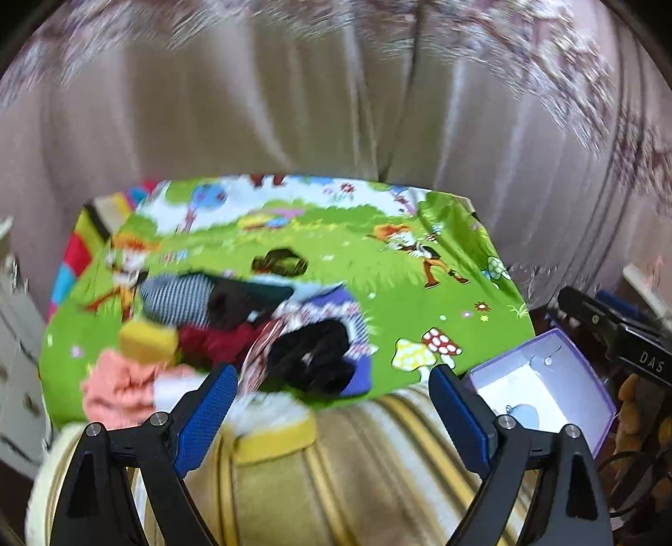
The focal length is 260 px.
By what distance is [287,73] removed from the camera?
48.7 cm

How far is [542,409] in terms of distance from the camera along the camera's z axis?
35.9cm

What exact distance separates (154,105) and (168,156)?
0.155 m

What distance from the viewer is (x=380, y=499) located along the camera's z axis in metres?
0.121

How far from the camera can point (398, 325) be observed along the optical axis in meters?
0.373

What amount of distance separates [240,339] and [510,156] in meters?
0.907

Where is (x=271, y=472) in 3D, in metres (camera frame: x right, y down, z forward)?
(-0.044, 0.135, 0.139)

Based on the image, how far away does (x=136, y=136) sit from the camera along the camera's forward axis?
46.3cm

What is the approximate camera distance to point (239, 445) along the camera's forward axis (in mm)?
136

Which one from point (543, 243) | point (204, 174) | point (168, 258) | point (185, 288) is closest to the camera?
point (185, 288)

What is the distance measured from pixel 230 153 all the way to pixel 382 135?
0.418 meters

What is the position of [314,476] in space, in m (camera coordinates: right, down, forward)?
(-0.014, 0.135, 0.138)

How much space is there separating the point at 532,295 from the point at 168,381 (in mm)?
1502

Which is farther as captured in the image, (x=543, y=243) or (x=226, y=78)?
(x=543, y=243)

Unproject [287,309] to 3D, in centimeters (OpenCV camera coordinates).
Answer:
(-5.2, 3.9, 28.2)

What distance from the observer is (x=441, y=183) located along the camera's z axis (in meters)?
0.770

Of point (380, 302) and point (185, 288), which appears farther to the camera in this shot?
point (380, 302)

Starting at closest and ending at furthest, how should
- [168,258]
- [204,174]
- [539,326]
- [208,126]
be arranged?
[168,258] → [208,126] → [204,174] → [539,326]

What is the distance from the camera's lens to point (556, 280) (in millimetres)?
1204

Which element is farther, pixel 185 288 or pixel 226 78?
pixel 226 78

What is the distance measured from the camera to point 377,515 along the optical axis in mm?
110

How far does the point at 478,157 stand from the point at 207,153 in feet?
2.546

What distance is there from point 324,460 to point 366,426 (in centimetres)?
4.9
